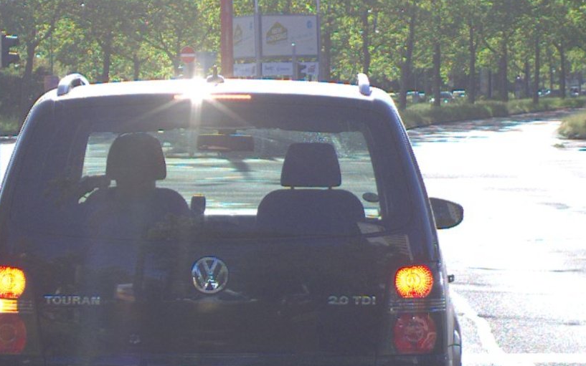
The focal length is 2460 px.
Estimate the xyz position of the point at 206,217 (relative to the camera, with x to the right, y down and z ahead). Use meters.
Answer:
(-0.34, 0.14, 9.71)

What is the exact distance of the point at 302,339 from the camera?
802 cm

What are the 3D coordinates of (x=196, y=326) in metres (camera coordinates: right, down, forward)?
(-0.32, 0.47, 8.08)

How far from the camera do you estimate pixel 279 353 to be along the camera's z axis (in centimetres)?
805

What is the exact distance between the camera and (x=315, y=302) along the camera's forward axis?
799 cm

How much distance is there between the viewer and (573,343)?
16100 millimetres

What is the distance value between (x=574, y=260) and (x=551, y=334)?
906cm

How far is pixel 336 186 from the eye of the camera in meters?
8.08

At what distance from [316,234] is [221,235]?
186 cm

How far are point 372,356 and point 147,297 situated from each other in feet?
2.47

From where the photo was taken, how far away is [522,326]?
1734cm

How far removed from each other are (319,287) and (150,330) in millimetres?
674

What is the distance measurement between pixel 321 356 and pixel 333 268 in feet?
0.94

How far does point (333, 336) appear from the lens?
314 inches

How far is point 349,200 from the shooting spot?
795 centimetres

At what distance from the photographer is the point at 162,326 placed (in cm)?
806

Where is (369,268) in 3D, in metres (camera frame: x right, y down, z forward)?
(0.25, 0.28, 8.02)
